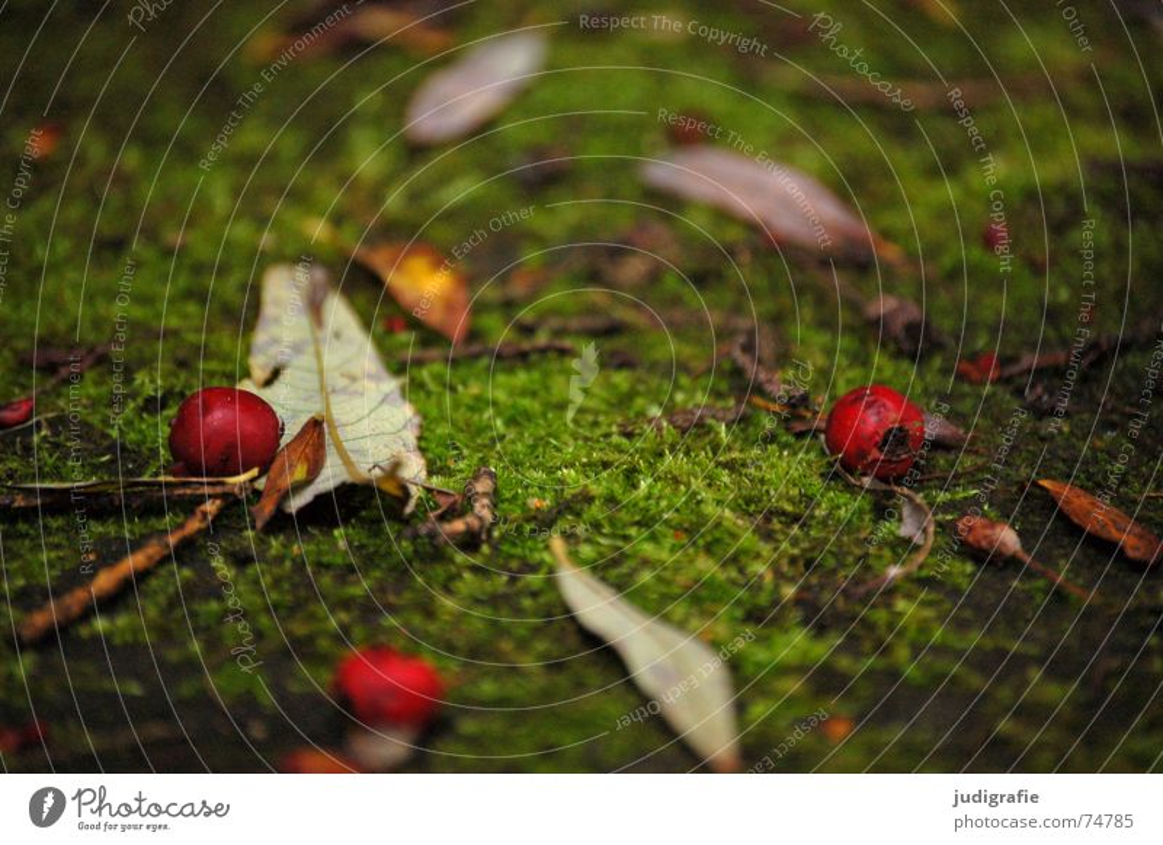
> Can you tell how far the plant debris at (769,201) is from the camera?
0.169 m.
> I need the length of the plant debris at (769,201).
0.030 m.
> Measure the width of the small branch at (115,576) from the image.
0.002 m.
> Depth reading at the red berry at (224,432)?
0.127 m.
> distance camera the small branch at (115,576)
0.127 m.
